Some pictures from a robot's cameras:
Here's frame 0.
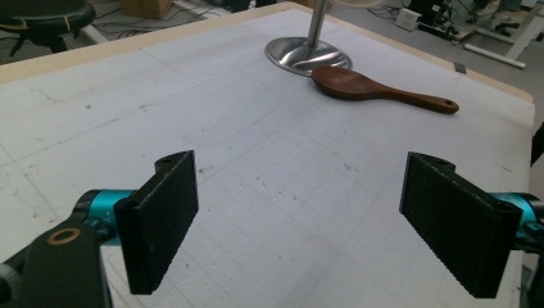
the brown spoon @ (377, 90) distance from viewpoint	0.390 m
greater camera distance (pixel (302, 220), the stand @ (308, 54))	the stand @ (308, 54)
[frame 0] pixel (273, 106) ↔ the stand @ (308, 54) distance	0.156 m
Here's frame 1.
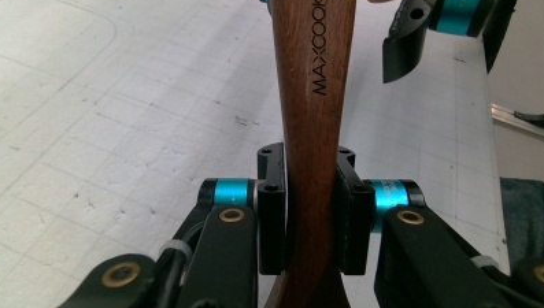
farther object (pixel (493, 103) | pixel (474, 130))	pixel (493, 103)
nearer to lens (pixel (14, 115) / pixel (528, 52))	pixel (14, 115)
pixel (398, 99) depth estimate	0.216 m
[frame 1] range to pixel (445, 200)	0.171 m
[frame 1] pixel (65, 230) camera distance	0.138 m
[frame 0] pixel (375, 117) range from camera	0.364 m
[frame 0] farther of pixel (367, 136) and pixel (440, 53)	pixel (440, 53)
